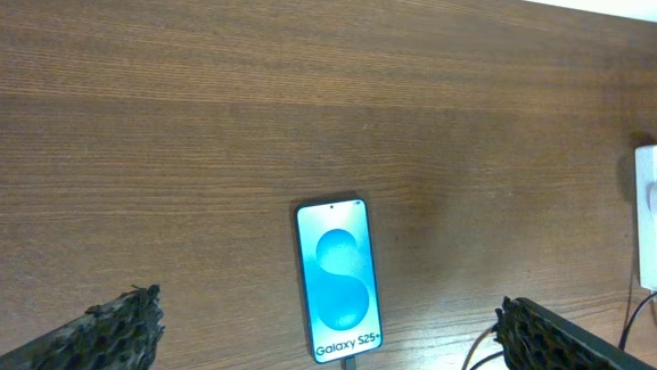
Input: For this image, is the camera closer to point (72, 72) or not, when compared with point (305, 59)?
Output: Yep
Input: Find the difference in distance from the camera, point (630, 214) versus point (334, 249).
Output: About 149 millimetres
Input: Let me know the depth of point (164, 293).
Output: About 331 millimetres
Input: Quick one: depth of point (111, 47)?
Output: About 325 millimetres
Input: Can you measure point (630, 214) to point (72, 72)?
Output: About 700 millimetres
